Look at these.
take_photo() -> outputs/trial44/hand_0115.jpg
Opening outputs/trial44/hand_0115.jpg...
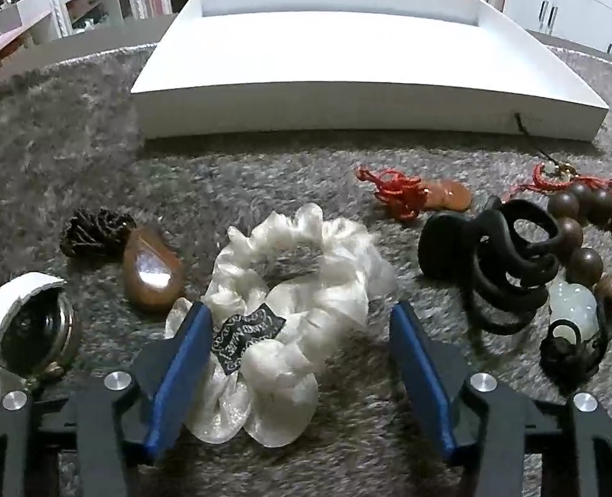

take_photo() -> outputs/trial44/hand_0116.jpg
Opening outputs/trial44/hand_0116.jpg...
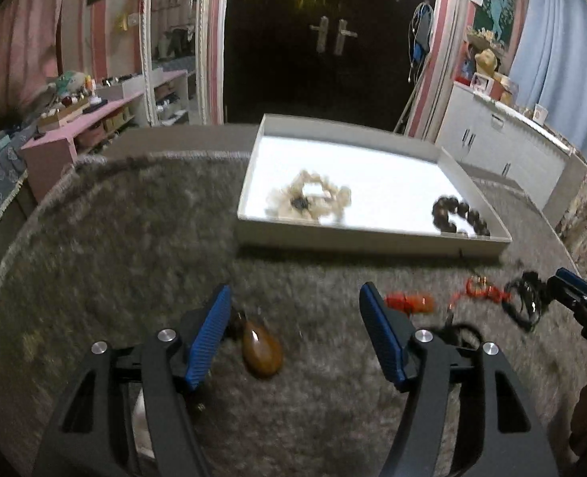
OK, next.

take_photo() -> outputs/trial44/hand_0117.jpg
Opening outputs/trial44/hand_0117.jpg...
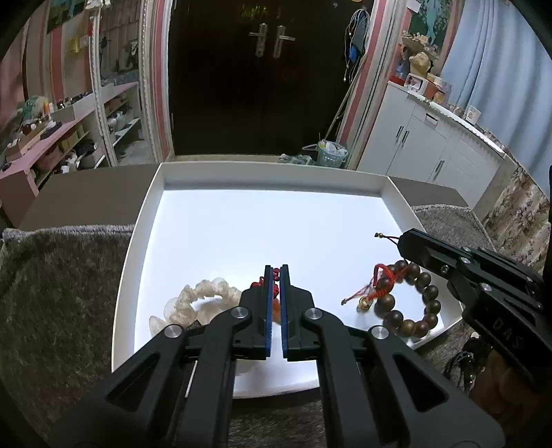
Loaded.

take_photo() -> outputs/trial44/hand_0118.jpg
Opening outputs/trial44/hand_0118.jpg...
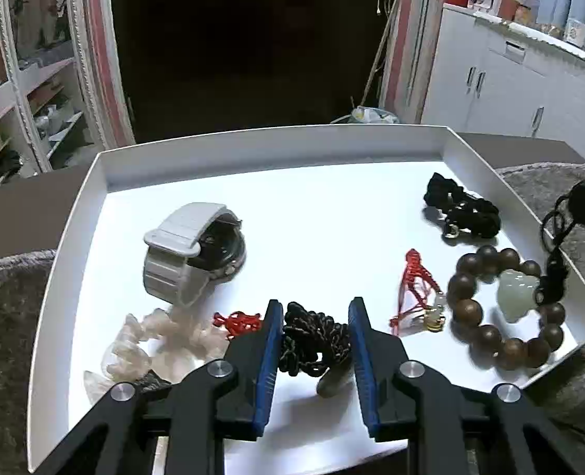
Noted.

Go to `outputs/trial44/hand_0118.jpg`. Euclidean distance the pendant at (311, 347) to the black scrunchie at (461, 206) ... 17.1cm
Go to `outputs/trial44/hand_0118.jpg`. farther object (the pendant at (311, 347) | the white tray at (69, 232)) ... The white tray
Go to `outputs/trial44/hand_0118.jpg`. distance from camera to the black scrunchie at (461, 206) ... 22.1cm
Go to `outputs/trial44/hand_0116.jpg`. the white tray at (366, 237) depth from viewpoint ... 21.2cm
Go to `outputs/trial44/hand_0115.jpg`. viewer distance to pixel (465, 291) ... 14.5cm
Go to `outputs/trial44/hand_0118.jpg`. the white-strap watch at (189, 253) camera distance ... 13.8cm
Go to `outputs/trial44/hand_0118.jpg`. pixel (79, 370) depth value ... 13.9cm
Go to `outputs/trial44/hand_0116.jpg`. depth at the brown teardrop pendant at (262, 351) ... 14.8cm
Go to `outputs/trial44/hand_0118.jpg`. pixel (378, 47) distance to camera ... 152.7cm
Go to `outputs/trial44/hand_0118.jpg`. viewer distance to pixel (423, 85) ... 142.3cm
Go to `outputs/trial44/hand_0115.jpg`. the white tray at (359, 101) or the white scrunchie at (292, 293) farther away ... The white tray
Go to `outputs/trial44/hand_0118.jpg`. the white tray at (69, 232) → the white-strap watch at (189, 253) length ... 10.6cm
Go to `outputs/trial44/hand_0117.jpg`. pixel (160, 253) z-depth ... 18.7cm
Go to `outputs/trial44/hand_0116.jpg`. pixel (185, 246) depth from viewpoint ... 20.9cm
